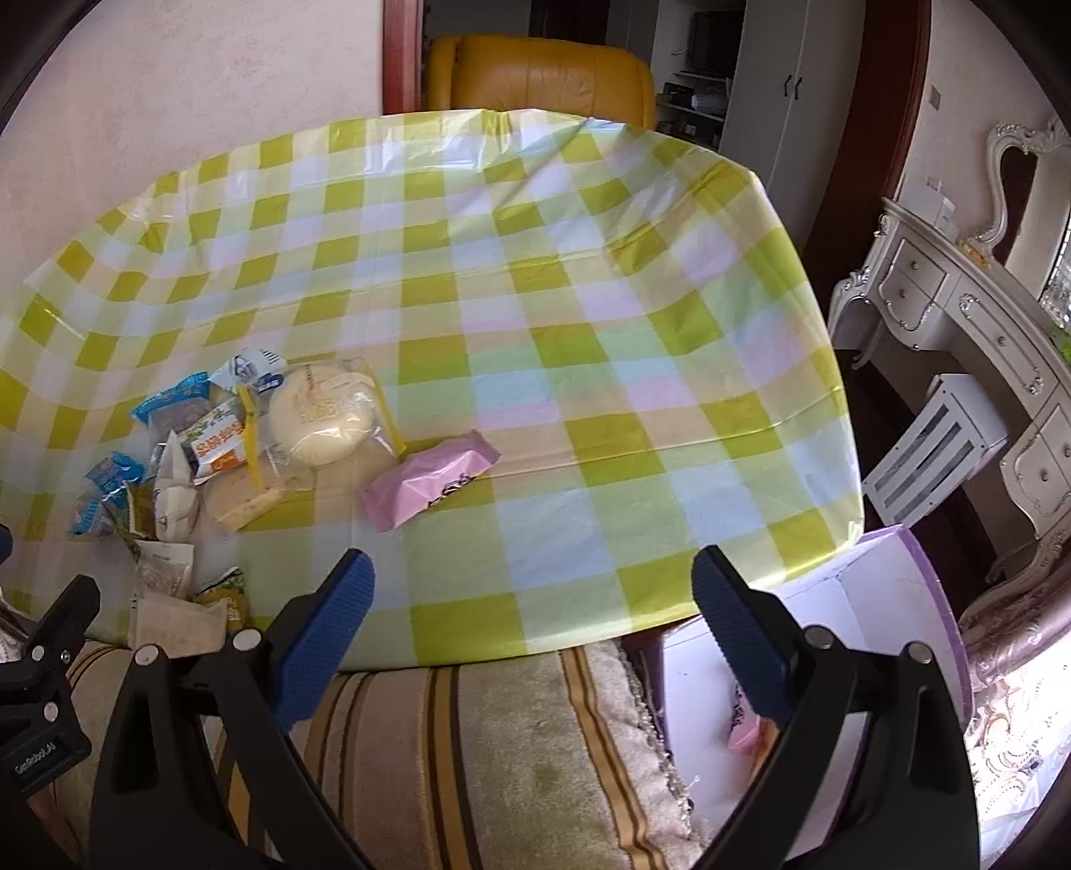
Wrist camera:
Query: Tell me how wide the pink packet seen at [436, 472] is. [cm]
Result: 3.0 cm
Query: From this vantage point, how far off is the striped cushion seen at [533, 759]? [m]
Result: 0.128 m
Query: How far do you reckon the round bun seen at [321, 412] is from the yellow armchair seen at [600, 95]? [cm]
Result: 145.5 cm
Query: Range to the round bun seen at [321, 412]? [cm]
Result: 21.5 cm
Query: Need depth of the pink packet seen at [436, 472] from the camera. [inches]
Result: 9.0 in
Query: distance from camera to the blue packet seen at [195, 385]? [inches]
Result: 9.7 in
